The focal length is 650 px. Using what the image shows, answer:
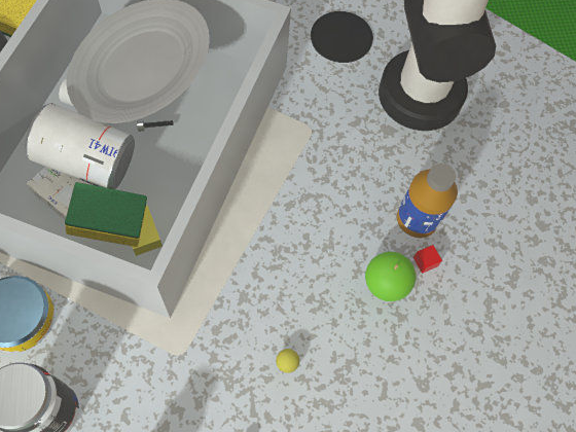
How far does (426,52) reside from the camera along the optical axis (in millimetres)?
756

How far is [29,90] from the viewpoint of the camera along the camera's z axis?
83.7 cm

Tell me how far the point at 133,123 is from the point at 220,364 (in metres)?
0.350

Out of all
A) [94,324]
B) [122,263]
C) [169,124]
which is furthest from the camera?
[169,124]

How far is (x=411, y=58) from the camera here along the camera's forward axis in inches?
32.88

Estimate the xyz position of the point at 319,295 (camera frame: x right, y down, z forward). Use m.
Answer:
(0.038, 0.098, 0.794)

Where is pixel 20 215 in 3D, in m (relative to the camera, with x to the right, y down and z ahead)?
(-0.340, -0.001, 0.813)

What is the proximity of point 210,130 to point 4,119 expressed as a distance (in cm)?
26.1

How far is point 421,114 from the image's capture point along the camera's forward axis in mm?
871

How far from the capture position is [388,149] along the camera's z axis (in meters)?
0.886

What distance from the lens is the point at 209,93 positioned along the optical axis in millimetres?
905

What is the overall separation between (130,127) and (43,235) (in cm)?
24.6

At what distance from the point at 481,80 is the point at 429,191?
28.2 centimetres

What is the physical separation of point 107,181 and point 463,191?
0.458 meters

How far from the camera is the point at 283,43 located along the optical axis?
856mm

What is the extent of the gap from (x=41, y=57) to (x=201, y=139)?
231mm

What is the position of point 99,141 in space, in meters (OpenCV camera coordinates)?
(-0.219, -0.087, 0.748)

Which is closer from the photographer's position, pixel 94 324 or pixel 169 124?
pixel 94 324

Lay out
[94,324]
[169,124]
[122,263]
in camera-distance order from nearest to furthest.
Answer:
1. [122,263]
2. [94,324]
3. [169,124]

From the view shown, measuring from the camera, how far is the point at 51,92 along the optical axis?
2.927ft

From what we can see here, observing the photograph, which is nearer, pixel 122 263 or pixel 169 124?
pixel 122 263

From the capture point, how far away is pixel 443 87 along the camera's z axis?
2.799ft
